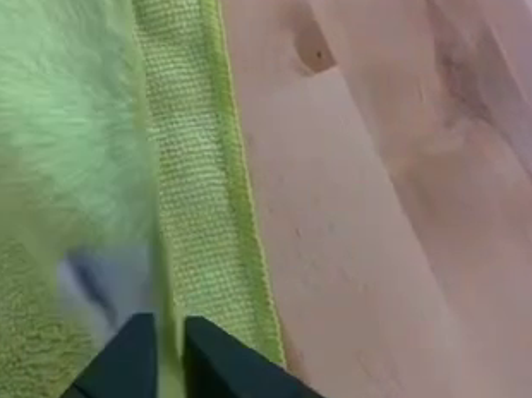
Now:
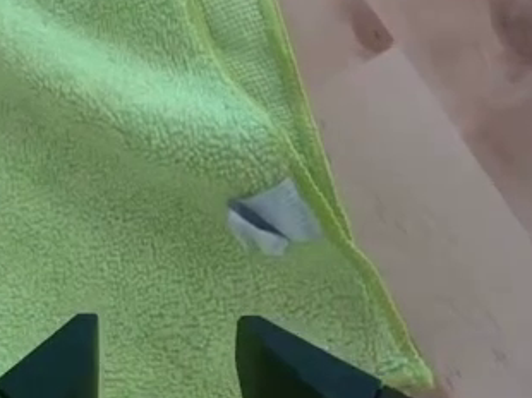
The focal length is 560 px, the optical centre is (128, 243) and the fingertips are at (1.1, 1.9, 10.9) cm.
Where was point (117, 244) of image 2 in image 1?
out of view
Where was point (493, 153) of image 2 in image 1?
[419, 200]
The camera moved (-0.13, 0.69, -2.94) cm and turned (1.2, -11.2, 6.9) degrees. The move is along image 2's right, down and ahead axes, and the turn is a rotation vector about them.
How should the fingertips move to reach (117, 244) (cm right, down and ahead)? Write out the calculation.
In image 1: out of view, so can't triangulate
Estimated depth ≈ 19.6 cm
Right of the camera = (x - centre x) · depth / focal length = (117 - 128) · 19.6 / 560 = -0.4 cm
Down from the camera = (y - centre y) · depth / focal length = (244 - 243) · 19.6 / 560 = 0.0 cm
From the fingertips = (right, down, depth) - fingertips = (-0.4, 0.0, 19.6) - (1.1, 1.9, 10.9) = (-1.5, -1.9, 8.7) cm
Would closing now pinch that exact spot? no
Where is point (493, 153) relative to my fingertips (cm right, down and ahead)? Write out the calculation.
In image 1: (419, 200)
Lens distortion: small
Without the rotation = (419, 200) rotated by (-1.2, 11.2, -6.9) degrees = (567, 160)
Shift in x = 567 - 493 = 74 px
Pixels from centre = 567 - 128 = 439 px
Depth = (focal length · move right - pixels from centre · move ahead) / shift = (560 · (-0.13) - 439 · (-2.94)) / 74 = (-72.8 - (-1290.66)) / 74 = 1217.86 / 74 = 16.5 cm
Right of the camera ≈ 10.9 cm
Down from the camera ≈ -2.7 cm
From the fingertips = (right, down, depth) - fingertips = (10.9, -2.7, 16.5) - (1.1, 1.9, 10.9) = (9.8, -4.6, 5.6) cm
Would closing now pinch that exact spot? no
